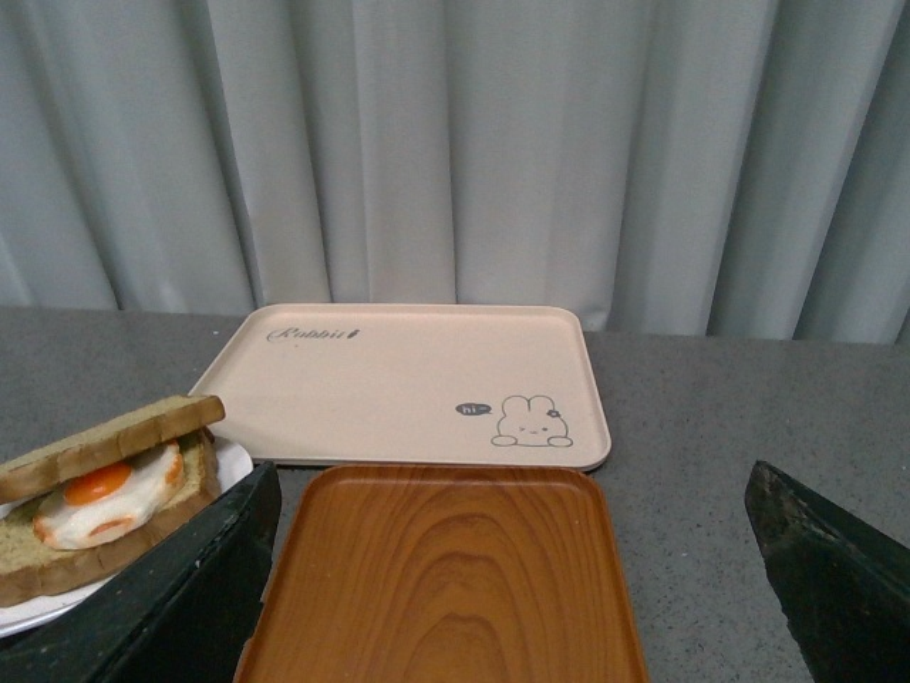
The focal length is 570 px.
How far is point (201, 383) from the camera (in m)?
0.539
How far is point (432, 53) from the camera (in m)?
0.512
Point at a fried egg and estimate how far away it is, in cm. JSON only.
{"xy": [100, 505], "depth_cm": 34.2}
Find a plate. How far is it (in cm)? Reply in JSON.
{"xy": [33, 612], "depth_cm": 31.4}
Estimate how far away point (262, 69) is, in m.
0.525
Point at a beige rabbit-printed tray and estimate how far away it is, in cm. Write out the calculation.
Location: (320, 383)
Opposite edges: (198, 381), (596, 388)
Size in the image = sqrt((596 - 198)^2 + (388 - 381)^2) = 398 px
Real size: about 37.9 cm
Depth = focal length * real size / size in the image = 570 * 37.9 / 398 = 54.3 cm
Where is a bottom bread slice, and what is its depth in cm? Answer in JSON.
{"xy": [33, 568], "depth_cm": 31.7}
